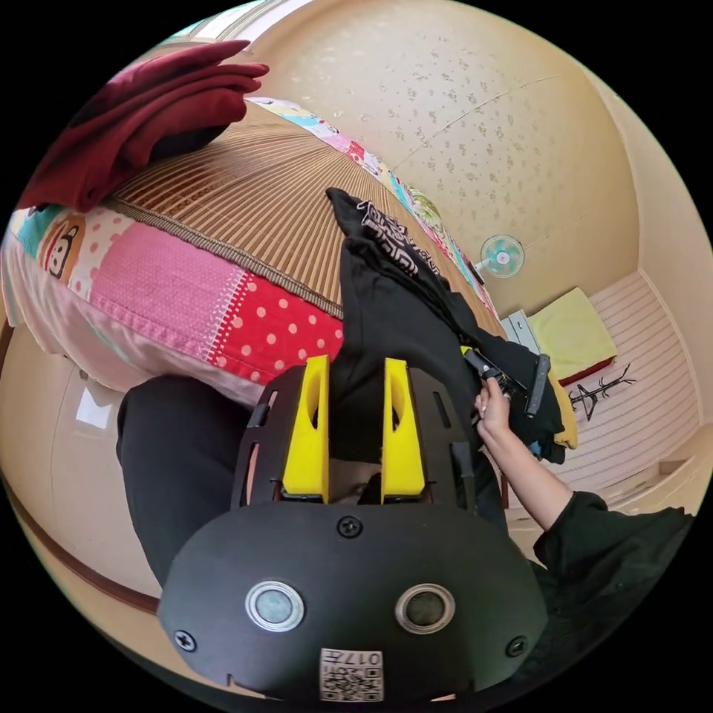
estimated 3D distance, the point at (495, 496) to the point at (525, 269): 257.9 centimetres
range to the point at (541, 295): 211.4 centimetres
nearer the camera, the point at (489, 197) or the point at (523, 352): the point at (523, 352)
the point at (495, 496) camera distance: 48.9 centimetres
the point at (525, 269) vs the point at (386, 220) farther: the point at (525, 269)
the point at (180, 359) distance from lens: 14.8 centimetres
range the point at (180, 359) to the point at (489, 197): 232.7 centimetres
